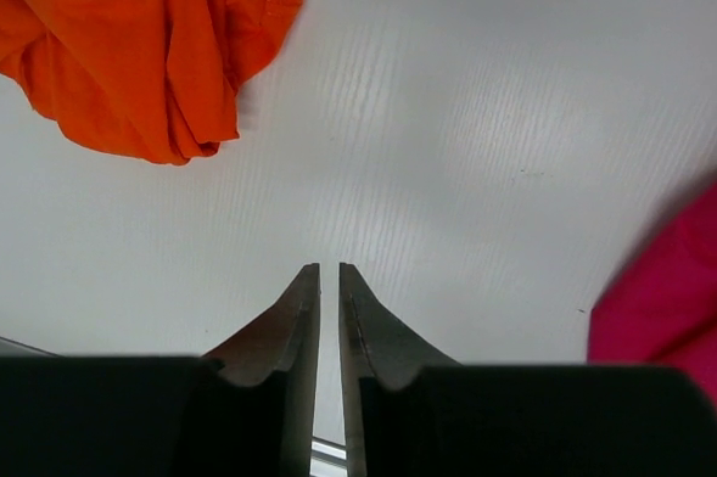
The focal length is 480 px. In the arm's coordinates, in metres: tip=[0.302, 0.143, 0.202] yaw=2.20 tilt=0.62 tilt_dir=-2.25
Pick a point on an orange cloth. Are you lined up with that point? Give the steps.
Orange cloth: pixel (130, 26)
Spot straight below the gripper: (382, 167)
Offset right in the picture: about -0.145 m
Offset up in the picture: about 0.090 m
Picture right, in the arm's axes = (cos(yaw), sin(yaw)) = (cos(2.20), sin(2.20)) = (-0.589, 0.808)
Picture up, in the arm's axes = (-sin(yaw), cos(yaw)) = (-0.808, -0.589)
Move = offset right * picture right + offset up * picture up = -0.145 * (-0.589, 0.808) + 0.090 * (-0.808, -0.589) = (0.013, -0.170) m
New position = tip + move = (0.302, 0.143) + (0.013, -0.170) = (0.315, -0.027) m
Length of the move = sqrt(0.013^2 + (-0.170)^2) = 0.170 m
Lined up (within 0.02 m)? 0.170 >= 0.02, so no
